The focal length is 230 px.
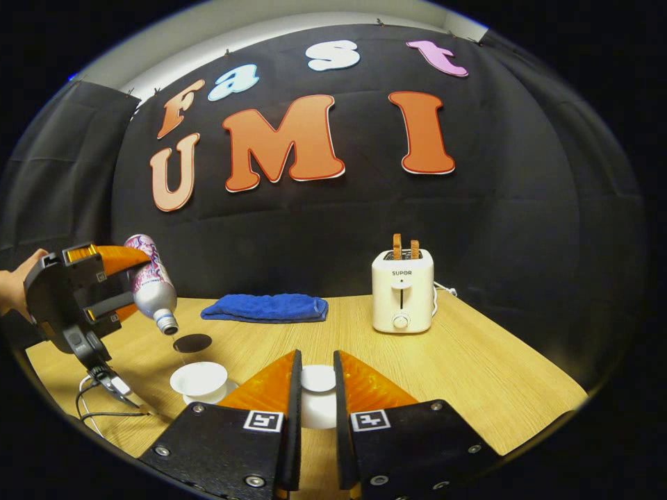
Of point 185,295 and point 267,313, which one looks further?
point 185,295

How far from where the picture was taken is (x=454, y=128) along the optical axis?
0.45 meters

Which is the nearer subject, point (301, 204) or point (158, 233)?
point (301, 204)

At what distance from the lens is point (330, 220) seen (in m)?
0.59

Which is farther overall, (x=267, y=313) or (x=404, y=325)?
(x=267, y=313)

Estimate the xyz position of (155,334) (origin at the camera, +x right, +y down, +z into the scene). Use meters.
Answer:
(-0.455, 0.247, 0.394)

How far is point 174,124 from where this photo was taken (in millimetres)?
613

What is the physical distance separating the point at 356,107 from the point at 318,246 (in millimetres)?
470

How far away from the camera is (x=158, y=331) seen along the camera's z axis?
41.1cm

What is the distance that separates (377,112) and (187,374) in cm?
73.5

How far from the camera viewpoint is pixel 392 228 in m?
0.57

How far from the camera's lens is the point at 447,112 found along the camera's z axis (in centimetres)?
43.8

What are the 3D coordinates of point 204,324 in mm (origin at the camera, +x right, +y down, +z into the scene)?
(-340, 226, 488)

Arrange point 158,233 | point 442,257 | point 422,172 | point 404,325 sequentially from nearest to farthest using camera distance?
point 404,325 → point 422,172 → point 442,257 → point 158,233

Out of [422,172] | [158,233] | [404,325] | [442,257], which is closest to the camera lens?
[404,325]

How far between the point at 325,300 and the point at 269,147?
53.8 centimetres

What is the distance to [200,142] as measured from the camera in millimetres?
600

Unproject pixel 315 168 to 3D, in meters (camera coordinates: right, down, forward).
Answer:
(-0.046, -0.250, 0.560)

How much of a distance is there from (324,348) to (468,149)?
25.21 inches

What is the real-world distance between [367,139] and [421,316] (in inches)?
19.39

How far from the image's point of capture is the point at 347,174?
55.1 cm

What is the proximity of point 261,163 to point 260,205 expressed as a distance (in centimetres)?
14.4

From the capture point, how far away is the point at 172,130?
61.7 centimetres
